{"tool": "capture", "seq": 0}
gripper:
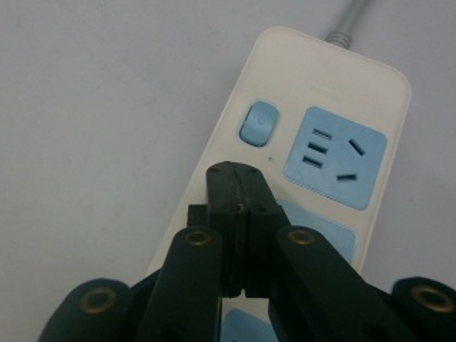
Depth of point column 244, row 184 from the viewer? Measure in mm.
88 millimeters
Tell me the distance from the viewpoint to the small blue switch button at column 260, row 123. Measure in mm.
124 millimeters
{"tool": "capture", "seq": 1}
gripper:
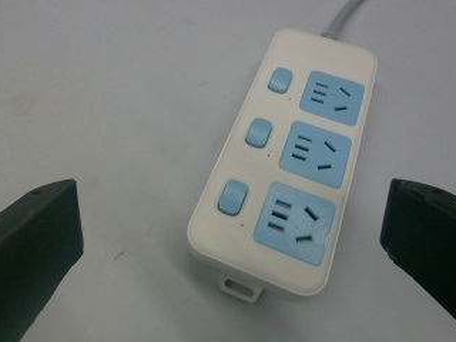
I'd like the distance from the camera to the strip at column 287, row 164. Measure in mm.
169 millimeters
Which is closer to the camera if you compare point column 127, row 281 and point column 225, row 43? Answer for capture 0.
point column 127, row 281
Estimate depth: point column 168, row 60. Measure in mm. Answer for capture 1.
235 millimeters
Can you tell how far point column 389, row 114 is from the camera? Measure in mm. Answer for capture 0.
131 millimeters
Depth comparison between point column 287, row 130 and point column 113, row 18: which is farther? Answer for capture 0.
point column 113, row 18
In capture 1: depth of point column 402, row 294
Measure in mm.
172 millimeters
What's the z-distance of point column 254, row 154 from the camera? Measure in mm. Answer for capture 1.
171 millimeters
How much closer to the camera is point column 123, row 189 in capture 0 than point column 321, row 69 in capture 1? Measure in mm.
58 millimeters
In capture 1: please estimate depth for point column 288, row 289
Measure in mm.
142 millimeters
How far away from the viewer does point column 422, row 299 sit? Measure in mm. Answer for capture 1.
171 millimeters
